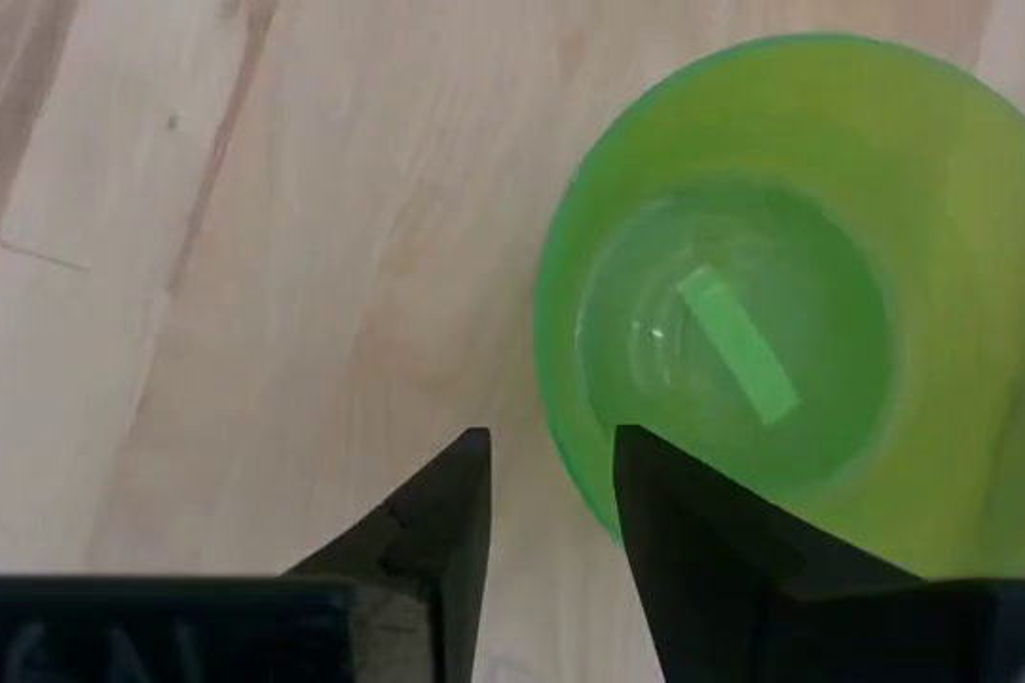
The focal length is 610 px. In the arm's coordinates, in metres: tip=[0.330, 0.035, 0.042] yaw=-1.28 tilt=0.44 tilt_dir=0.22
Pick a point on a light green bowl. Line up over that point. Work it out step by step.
Light green bowl: at (815, 302)
Going straight down, the gripper lands at: (525, 434)
Error right in the image ≈ 0.075 m
Error up in the image ≈ 0.035 m
Image right, in the arm's axes = (cos(yaw), sin(yaw)) = (cos(-1.28), sin(-1.28)) = (0.287, -0.958)
Image up, in the arm's axes = (-sin(yaw), cos(yaw)) = (0.958, 0.287)
Move = error right × image right + error up × image up = 0.075 × (0.287, -0.958) + 0.035 × (0.958, 0.287) = (0.055, -0.062) m
Target = tip + move = (0.330, 0.035) + (0.055, -0.062) = (0.385, -0.027) m
Length of the move = √(0.055² + (-0.062)²) = 0.083 m
Lined up to begin with (within 0.02 m)? 0.083 ≥ 0.02, so no
